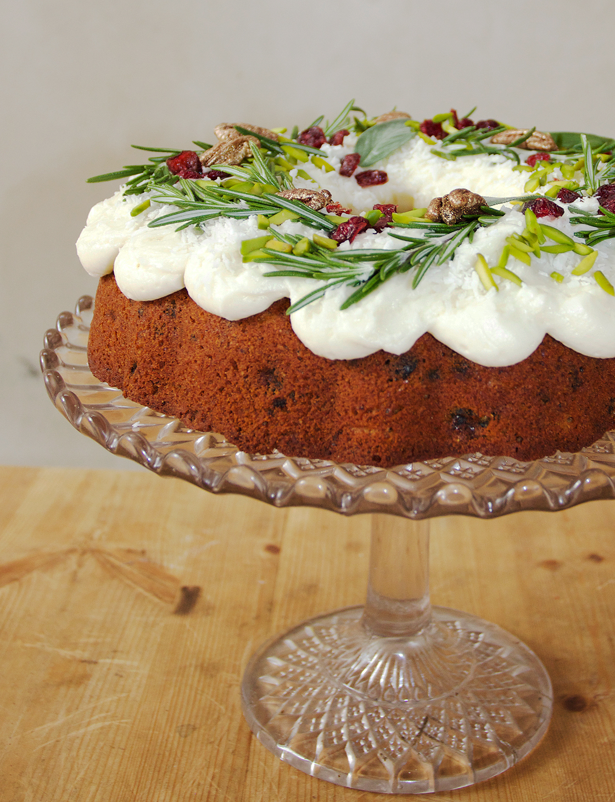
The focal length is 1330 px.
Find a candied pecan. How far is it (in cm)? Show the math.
Position in the image: (529, 143)
Edge pixels: (491, 136), (555, 143)
Size in the image = sqrt((555 - 491)^2 + (143 - 136)^2) = 64 px
Physical size ≈ 2.9 cm
Depth = focal length * physical size / size in the image = 1330 * 2.9 / 64 = 60.3 cm
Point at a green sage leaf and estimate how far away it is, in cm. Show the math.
Position in the image: (383, 141)
Edge pixels: (359, 154), (408, 126)
Size in the image = sqrt((408 - 359)^2 + (154 - 126)^2) = 56 px
Physical size ≈ 2.6 cm
Depth = focal length * physical size / size in the image = 1330 * 2.6 / 56 = 61.8 cm
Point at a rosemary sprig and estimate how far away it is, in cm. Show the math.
Position in the image: (381, 259)
Edge pixels: (266, 273), (501, 213)
Size in the image = sqrt((501 - 266)^2 + (273 - 213)^2) = 243 px
Physical size ≈ 8.8 cm
Depth = focal length * physical size / size in the image = 1330 * 8.8 / 243 = 48.2 cm
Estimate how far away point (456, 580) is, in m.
0.702
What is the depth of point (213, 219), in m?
0.512
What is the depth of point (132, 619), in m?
0.656
